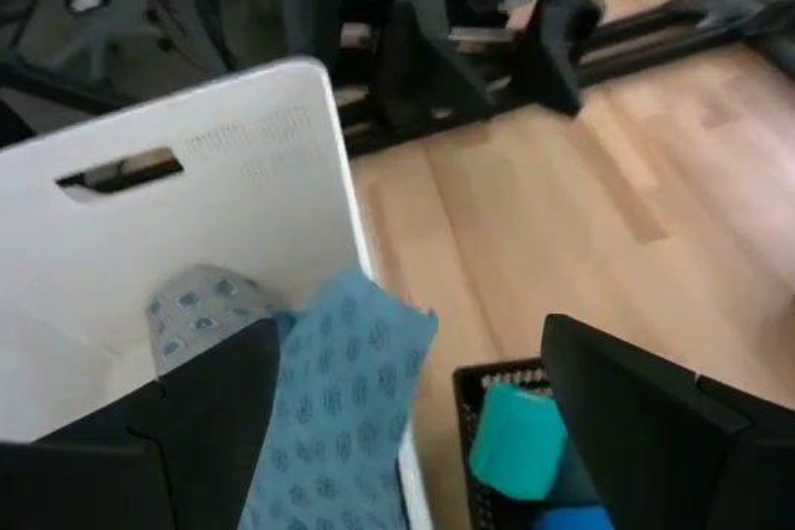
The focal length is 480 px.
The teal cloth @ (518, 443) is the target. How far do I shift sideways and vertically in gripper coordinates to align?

It's 6.4cm to the right and 12.6cm down.

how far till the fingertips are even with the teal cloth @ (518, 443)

About 11.1cm.

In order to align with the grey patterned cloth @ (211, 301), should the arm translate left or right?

Easy: left.

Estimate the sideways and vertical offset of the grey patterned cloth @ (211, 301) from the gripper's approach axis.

It's 13.9cm to the left and 10.0cm down.

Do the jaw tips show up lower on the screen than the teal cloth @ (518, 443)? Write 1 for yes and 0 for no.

0.

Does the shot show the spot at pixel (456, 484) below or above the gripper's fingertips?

The spot at pixel (456, 484) appears below the gripper's fingertips in the shot.

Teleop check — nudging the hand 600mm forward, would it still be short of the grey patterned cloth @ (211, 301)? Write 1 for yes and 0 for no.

0

